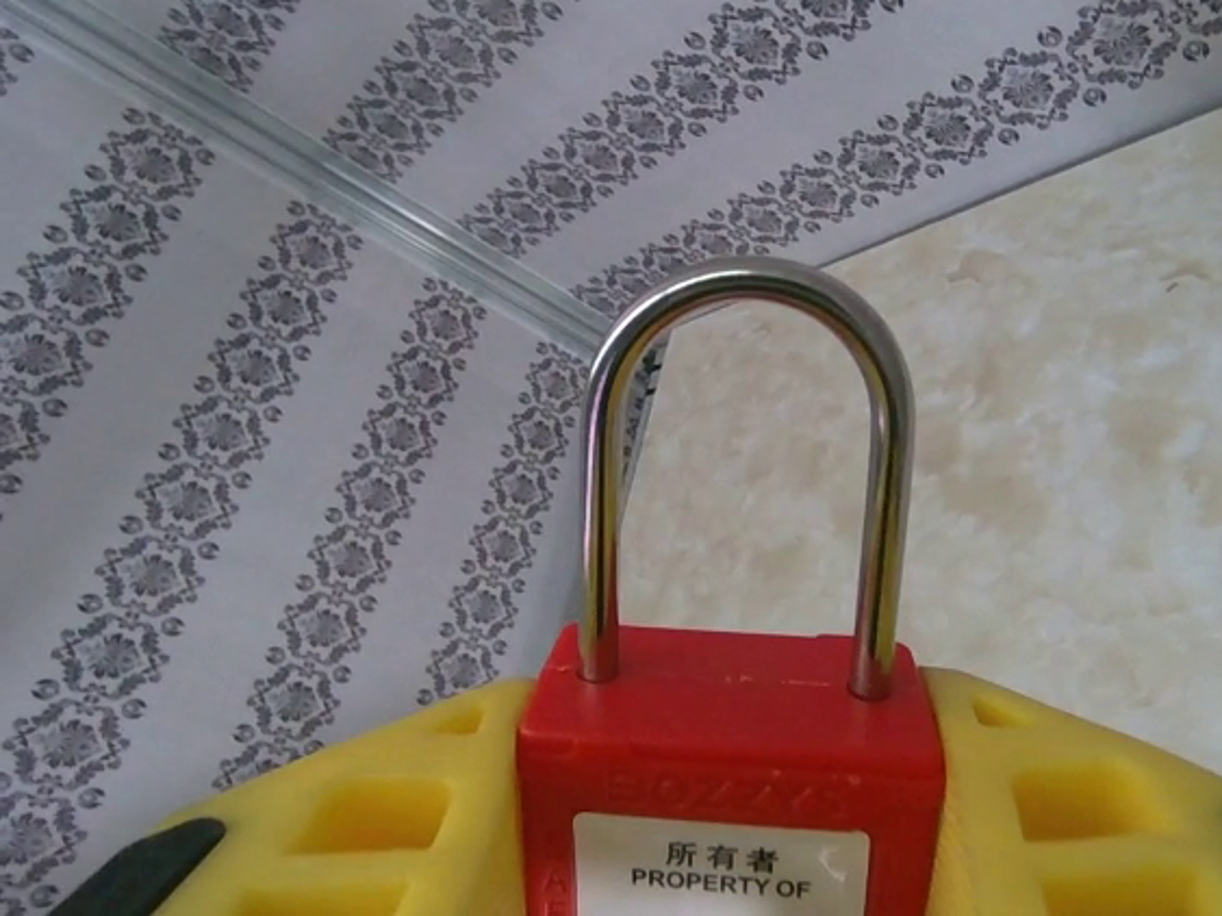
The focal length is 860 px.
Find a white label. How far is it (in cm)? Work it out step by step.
Position in the image: (639, 867)
Opposite edges: (576, 863), (867, 863)
Apparent size = 867 − 576 = 291 px
Real size ≈ 2.6 cm
Distance = focal length × real size ÷ apparent size = 860 × 2.6 ÷ 291 = 7.7 cm
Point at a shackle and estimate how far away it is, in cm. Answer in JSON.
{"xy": [804, 287], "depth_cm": 7.2}
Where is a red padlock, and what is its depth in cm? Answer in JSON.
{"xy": [717, 775], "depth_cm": 7.4}
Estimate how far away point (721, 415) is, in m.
0.77
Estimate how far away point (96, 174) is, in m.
0.66
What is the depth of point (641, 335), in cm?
7.5
